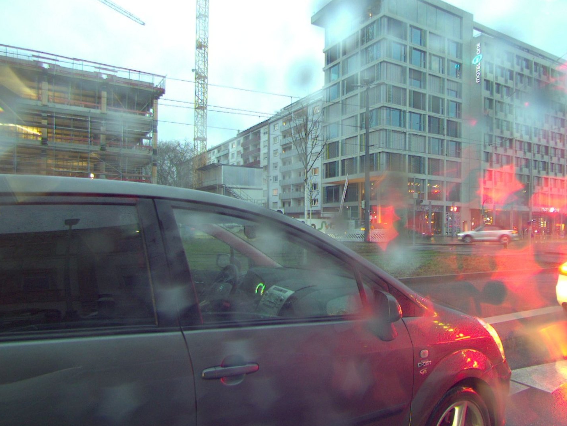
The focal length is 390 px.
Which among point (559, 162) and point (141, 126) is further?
point (559, 162)

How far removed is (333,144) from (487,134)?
84.3 feet

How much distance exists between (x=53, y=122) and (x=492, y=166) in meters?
64.2

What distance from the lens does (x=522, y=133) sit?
7035 centimetres

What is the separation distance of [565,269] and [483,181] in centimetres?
6512

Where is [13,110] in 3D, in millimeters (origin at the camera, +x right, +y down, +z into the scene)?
(-25442, -9209, 36563)

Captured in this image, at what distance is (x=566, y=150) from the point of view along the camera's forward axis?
7912cm

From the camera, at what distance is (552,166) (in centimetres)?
7559

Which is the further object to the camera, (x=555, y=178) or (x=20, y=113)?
(x=555, y=178)

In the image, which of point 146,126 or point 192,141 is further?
point 192,141

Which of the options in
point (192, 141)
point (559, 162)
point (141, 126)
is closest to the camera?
point (141, 126)

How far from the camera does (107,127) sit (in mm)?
46804

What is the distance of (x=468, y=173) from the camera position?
6508 cm

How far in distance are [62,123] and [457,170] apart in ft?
187

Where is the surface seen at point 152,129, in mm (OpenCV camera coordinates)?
(-14803, -8969, 44004)

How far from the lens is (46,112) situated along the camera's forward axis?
4053 centimetres

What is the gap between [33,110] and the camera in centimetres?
3990

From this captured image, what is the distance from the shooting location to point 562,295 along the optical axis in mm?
5657

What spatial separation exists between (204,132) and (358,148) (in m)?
25.7

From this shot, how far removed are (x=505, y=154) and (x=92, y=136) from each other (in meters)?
64.7

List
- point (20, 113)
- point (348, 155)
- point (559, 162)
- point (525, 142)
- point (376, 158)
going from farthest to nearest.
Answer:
point (559, 162)
point (525, 142)
point (348, 155)
point (376, 158)
point (20, 113)

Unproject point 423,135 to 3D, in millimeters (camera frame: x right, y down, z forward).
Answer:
(21190, -11253, 59922)

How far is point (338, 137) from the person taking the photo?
6328cm
